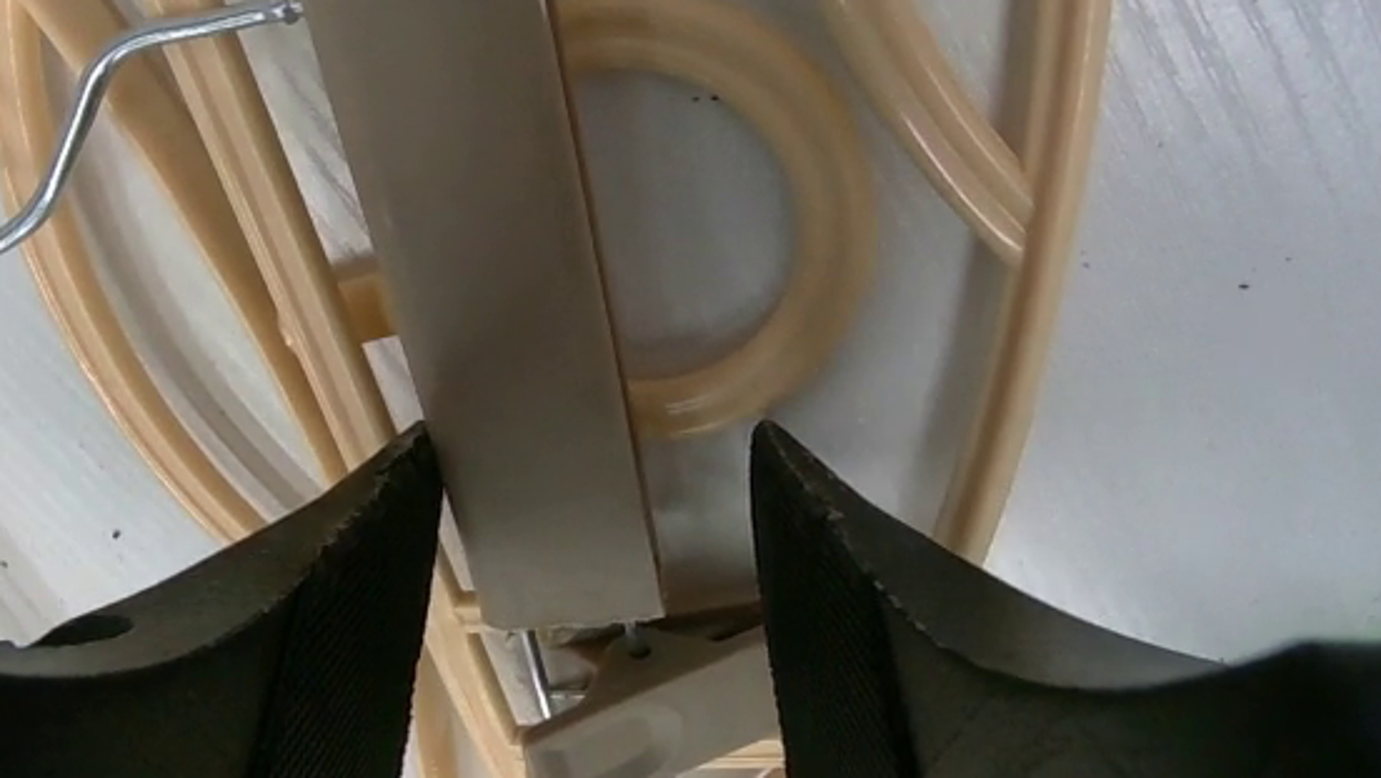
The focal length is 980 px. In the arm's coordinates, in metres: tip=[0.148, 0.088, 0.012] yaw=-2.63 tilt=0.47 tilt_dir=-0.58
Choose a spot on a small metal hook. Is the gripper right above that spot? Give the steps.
Small metal hook: pixel (71, 146)
Going straight down, the gripper lands at: (593, 439)
Error right in the picture ≈ -0.081 m
Error up in the picture ≈ 0.040 m
Picture right, in the arm's axes = (cos(yaw), sin(yaw)) = (cos(-2.63), sin(-2.63)) = (-0.872, -0.490)
Picture up, in the arm's axes = (-sin(yaw), cos(yaw)) = (0.490, -0.872)
Move = error right * picture right + error up * picture up = -0.081 * (-0.872, -0.490) + 0.040 * (0.490, -0.872) = (0.090, 0.005) m
Target = tip + move = (0.148, 0.088) + (0.090, 0.005) = (0.238, 0.093) m
Distance to move = sqrt(0.090^2 + 0.005^2) = 0.090 m
Lined up (within 0.02 m)? 0.090 >= 0.02, so no
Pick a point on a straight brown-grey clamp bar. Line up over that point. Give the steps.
Straight brown-grey clamp bar: pixel (456, 73)
Going straight down, the gripper lands at: (593, 439)
Error right in the picture ≈ -0.011 m
Error up in the picture ≈ 0.059 m
Picture right, in the arm's axes = (cos(yaw), sin(yaw)) = (cos(-2.63), sin(-2.63)) = (-0.872, -0.490)
Picture up, in the arm's axes = (-sin(yaw), cos(yaw)) = (0.490, -0.872)
Move = error right * picture right + error up * picture up = -0.011 * (-0.872, -0.490) + 0.059 * (0.490, -0.872) = (0.039, -0.046) m
Target = tip + move = (0.148, 0.088) + (0.039, -0.046) = (0.187, 0.042) m
Distance to move = sqrt(0.039^2 + (-0.046)^2) = 0.060 m
Lined up to begin with (within 0.02 m)? 0.060 >= 0.02, so no
